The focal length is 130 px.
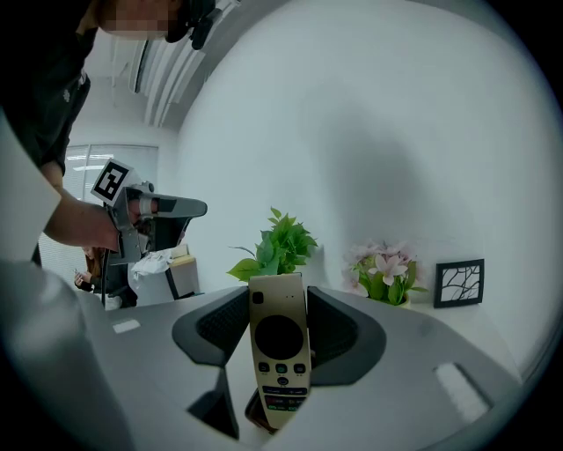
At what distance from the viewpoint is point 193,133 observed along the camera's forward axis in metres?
1.033

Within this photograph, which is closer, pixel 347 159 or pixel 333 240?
pixel 347 159

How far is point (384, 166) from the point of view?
260 millimetres

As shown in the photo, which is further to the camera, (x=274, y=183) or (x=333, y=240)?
(x=274, y=183)

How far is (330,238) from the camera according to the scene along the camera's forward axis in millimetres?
374

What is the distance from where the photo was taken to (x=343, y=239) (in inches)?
13.75

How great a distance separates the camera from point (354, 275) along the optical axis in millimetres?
216

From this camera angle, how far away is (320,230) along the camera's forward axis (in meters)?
0.390

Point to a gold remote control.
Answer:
[280,352]

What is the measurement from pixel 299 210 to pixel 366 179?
8.49 inches

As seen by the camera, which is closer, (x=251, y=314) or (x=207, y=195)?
(x=251, y=314)

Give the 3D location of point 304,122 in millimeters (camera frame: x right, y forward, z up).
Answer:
(75, 368, 326)

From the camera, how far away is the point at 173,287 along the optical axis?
129.7 cm

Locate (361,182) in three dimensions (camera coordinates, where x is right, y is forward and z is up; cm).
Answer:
(20.5, 30.1, 10.3)

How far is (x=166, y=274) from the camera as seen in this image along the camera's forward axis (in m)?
1.254

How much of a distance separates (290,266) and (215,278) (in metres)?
0.939

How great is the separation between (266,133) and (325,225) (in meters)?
0.425

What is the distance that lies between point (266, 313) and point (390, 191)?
13.90 inches
